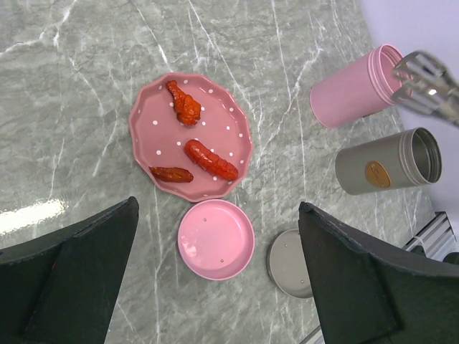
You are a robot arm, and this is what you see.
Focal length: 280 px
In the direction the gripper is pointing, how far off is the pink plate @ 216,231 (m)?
0.119
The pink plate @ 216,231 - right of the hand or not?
No.
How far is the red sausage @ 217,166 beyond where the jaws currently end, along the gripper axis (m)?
0.187
